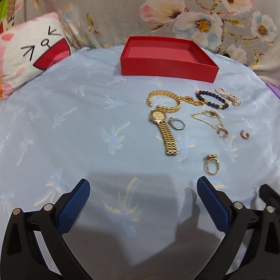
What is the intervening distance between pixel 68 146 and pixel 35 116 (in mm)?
131

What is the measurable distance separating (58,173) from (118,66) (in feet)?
1.04

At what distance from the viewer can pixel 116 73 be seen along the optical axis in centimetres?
30.1

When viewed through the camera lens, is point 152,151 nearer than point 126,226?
No

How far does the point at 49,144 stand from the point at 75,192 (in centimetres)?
11.3

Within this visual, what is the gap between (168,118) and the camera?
192 millimetres

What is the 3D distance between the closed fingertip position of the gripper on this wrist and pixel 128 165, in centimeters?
1.9

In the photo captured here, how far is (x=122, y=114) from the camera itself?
194 mm

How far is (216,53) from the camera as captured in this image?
452 millimetres

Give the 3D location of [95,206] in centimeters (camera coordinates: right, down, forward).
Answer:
(-4.3, 6.4, 11.2)

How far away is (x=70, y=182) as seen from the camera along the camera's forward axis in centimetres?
12.5

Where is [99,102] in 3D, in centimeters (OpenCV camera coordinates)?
(-7.0, -6.5, 21.7)

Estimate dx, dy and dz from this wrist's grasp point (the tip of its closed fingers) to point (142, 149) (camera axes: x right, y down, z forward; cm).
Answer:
(0.1, -2.4, 2.5)

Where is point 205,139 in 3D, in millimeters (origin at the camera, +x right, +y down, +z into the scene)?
(89, -1, 166)

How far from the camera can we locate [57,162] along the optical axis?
139 mm

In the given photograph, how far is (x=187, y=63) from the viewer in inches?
9.98

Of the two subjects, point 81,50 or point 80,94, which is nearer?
point 80,94

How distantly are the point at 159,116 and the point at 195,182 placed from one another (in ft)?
0.33

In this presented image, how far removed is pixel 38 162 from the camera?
0.14m

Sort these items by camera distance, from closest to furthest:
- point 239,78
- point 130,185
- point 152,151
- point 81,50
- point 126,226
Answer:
point 126,226, point 130,185, point 152,151, point 239,78, point 81,50

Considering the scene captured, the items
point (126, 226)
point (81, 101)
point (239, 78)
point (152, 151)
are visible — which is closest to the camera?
point (126, 226)

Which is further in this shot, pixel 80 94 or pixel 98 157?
pixel 80 94

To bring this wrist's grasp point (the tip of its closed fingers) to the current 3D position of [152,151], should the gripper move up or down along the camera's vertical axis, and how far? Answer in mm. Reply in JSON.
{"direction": "up", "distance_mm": 21}

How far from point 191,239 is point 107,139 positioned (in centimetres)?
14.7

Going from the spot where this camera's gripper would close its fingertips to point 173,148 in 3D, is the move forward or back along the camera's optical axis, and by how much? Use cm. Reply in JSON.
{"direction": "forward", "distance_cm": 2.3}

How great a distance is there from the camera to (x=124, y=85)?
0.844 feet

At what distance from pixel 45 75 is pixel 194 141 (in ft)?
1.67
